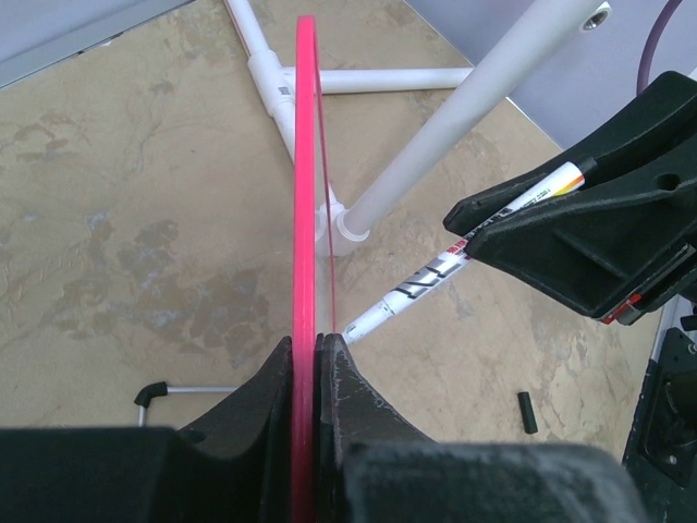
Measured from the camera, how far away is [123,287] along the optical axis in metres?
0.376

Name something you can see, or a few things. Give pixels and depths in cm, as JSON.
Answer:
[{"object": "white-barrelled marker", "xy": [416, 286], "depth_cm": 19.0}]

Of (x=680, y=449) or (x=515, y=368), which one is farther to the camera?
(x=680, y=449)

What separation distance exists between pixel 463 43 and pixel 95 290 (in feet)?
2.099

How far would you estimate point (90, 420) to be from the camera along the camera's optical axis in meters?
0.331

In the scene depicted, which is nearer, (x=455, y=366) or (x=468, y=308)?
(x=455, y=366)

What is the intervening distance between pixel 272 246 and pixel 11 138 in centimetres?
23.7

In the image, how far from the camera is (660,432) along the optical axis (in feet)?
1.786

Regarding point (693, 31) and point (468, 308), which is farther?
point (693, 31)

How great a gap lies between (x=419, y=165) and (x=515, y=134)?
0.399 m

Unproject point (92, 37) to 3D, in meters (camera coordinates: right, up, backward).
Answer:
(-0.257, 0.224, -0.461)

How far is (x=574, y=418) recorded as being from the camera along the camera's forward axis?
1.682 feet

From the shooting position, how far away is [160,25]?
0.495 metres

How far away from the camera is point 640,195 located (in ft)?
0.588

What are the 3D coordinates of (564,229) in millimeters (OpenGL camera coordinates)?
(86, 13, -186)

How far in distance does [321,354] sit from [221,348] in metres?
0.286

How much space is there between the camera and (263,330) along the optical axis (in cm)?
40.9

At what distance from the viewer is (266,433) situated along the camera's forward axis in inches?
2.91
